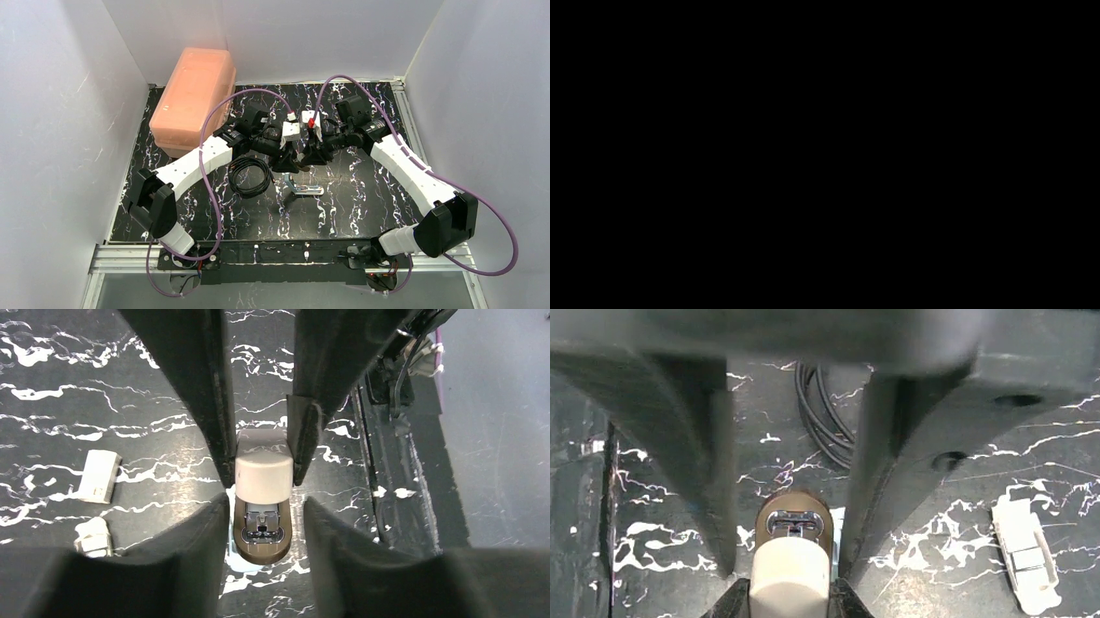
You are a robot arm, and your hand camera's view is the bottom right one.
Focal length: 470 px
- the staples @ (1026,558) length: 8.5 cm.
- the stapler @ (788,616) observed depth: 13.0 cm.
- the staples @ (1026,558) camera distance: 34.3 cm.
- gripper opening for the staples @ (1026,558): 3.4 cm.
